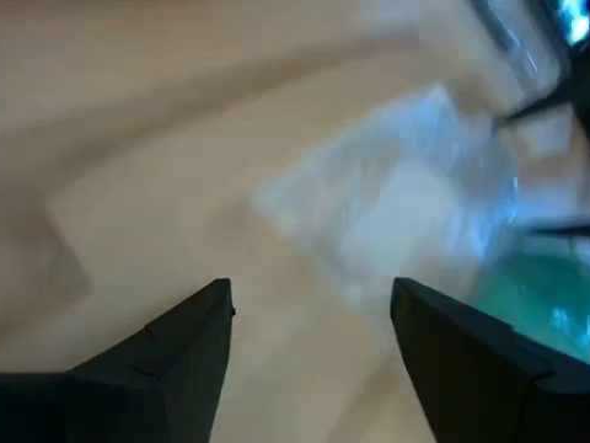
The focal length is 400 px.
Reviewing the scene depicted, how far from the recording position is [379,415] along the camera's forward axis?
0.151m

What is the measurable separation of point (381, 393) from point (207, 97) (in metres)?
0.129

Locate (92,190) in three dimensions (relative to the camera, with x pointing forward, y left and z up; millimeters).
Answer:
(104, 55, 9)

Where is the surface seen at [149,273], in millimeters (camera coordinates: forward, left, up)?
(108, 41, -15)

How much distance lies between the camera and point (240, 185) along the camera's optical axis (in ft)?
0.457

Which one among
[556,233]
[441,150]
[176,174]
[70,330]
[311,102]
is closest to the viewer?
[70,330]

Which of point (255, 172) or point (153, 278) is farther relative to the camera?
point (255, 172)

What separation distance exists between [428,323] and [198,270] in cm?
6.7

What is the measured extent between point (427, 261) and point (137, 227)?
138 mm

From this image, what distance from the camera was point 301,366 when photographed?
0.439 ft

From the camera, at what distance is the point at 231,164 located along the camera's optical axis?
0.139 m

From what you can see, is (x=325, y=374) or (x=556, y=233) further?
(x=556, y=233)

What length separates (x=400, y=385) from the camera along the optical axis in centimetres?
16.3

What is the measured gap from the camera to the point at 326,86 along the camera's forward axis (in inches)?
7.54

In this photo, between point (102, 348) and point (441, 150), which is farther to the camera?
point (441, 150)

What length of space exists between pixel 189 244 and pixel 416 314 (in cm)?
6.7

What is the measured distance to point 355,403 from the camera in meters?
0.145

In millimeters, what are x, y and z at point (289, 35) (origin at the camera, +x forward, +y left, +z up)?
(184, 3, 86)

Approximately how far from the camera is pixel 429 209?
0.691 feet

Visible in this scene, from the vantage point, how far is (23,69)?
0.331 ft

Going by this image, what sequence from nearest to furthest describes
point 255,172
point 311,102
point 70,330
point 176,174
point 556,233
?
1. point 70,330
2. point 176,174
3. point 255,172
4. point 311,102
5. point 556,233

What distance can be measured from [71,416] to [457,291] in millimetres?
193

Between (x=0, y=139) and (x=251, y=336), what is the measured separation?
8.8 centimetres
